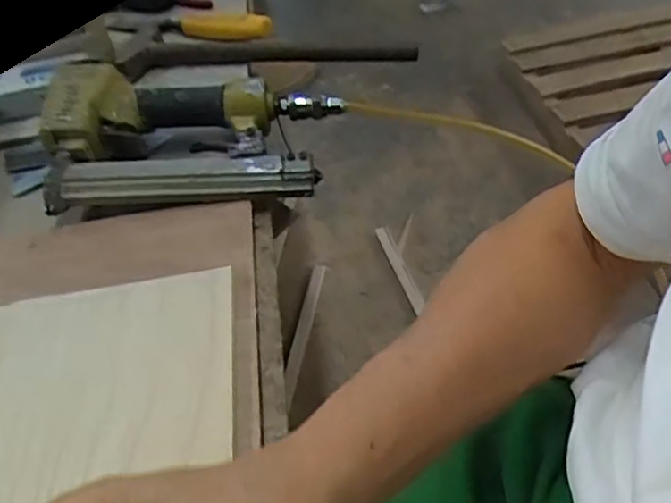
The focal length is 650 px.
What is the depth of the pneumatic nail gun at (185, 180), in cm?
55.5
